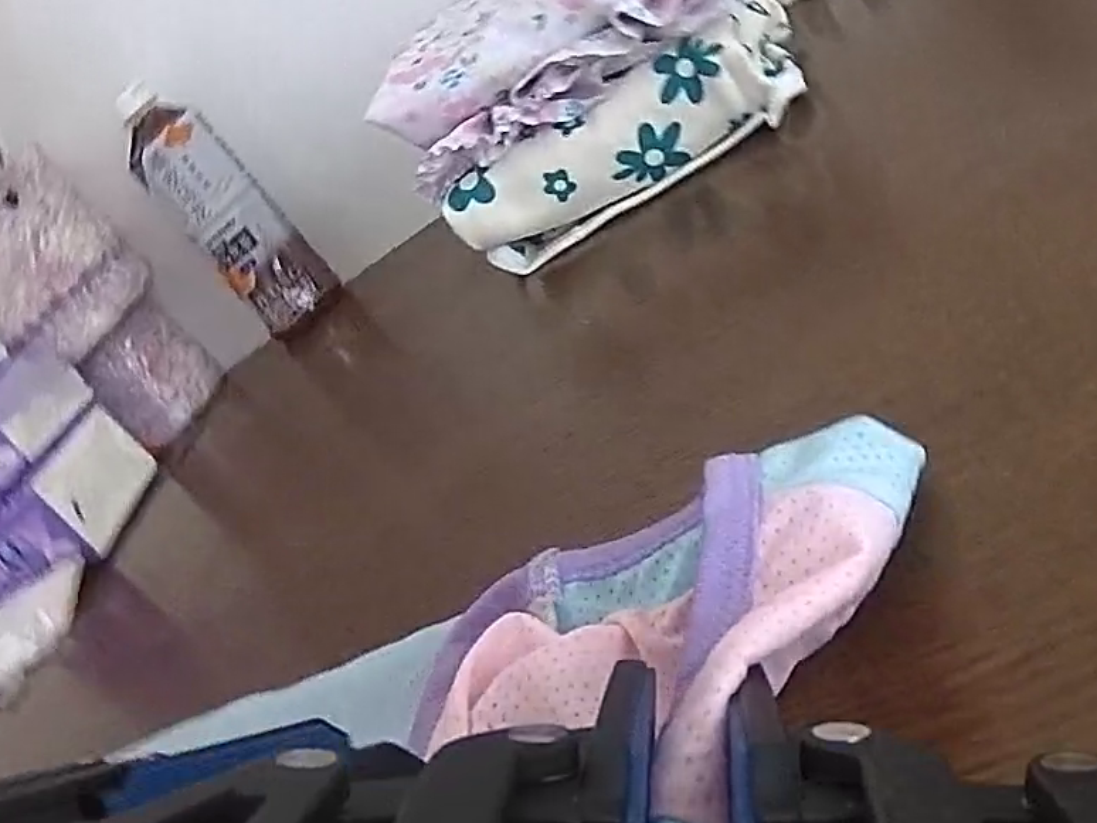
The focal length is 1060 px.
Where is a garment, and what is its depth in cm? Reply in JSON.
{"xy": [733, 74], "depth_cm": 42.9}
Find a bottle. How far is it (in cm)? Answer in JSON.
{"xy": [182, 163], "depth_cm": 63.4}
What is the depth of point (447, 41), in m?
0.477
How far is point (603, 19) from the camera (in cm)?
43.4
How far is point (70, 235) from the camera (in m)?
0.658
